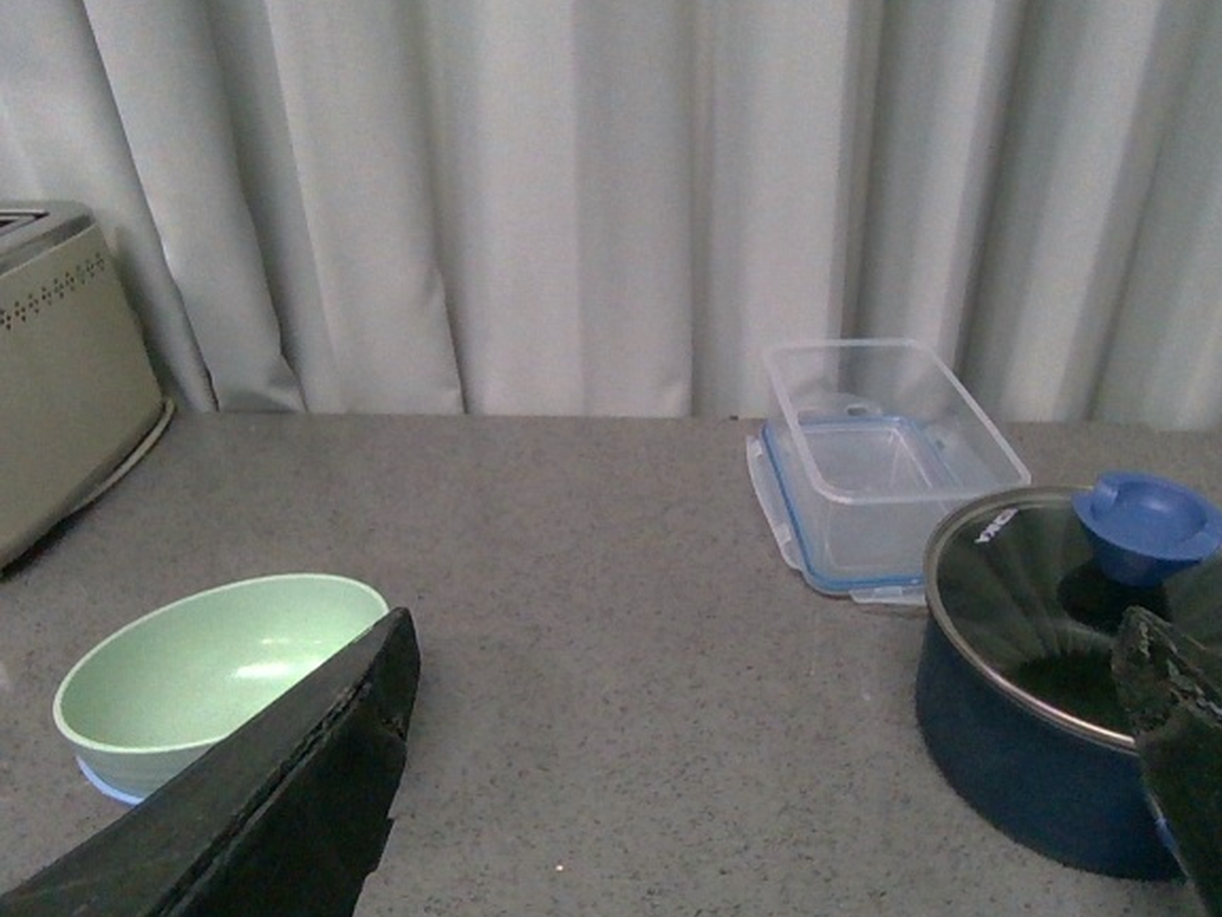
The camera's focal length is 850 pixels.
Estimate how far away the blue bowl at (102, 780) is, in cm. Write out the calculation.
Real size ≈ 12.8 cm
Edges: (74, 756), (317, 574)
Size in the image = √((317 − 74)² + (756 − 574)²) = 304 px
Distance = focal length × real size / size in the image = 850 × 12.8 / 304 = 35.8 cm
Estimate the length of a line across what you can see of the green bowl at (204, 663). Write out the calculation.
Real size ≈ 12.8 cm
Edges: (74, 757), (316, 574)
Size in the image = √((316 − 74)² + (757 − 574)²) = 303 px
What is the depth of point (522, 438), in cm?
68.6
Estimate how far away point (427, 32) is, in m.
0.573
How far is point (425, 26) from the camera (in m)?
0.572
